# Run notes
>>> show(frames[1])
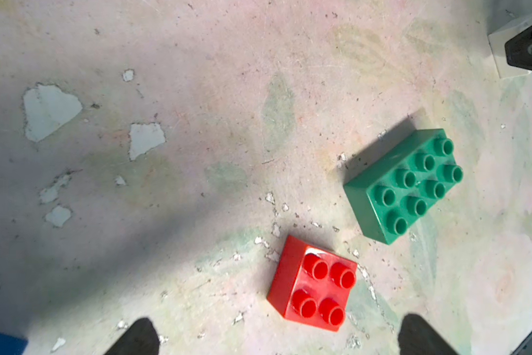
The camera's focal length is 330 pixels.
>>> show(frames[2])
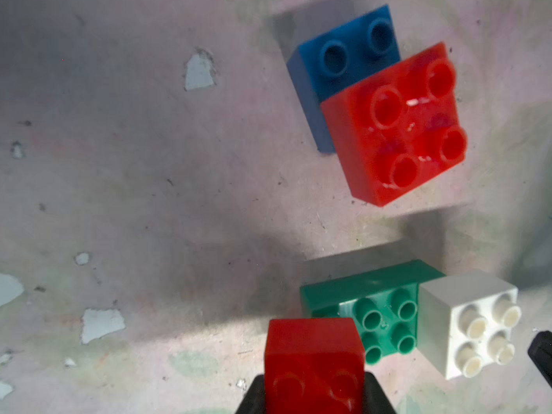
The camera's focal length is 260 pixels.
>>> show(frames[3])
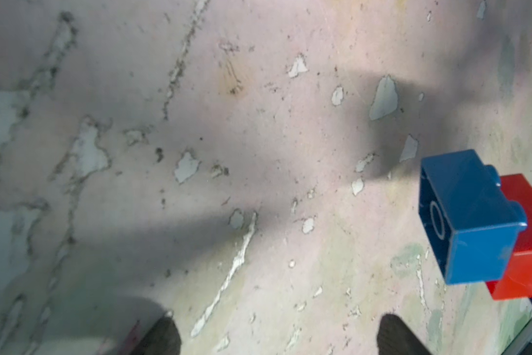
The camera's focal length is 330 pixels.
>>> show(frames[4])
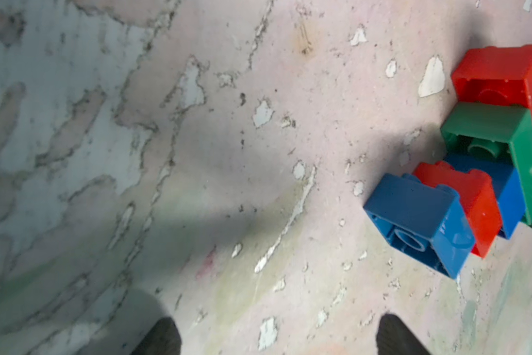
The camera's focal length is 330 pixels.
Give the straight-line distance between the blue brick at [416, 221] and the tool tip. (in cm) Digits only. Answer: 6.4
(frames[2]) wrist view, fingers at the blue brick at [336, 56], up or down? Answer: up
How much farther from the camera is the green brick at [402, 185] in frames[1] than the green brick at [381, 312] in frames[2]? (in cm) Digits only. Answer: 5.4
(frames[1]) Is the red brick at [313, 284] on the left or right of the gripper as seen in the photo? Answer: right
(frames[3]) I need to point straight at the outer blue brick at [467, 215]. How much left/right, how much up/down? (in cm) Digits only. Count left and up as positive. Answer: [-6.4, +1.5]
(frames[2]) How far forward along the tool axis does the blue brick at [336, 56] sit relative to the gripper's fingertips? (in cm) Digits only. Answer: 2.7
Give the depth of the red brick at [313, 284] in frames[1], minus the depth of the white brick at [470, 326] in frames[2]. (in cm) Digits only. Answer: 5.4
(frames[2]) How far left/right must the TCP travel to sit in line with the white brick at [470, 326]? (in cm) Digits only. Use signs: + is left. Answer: -5.6
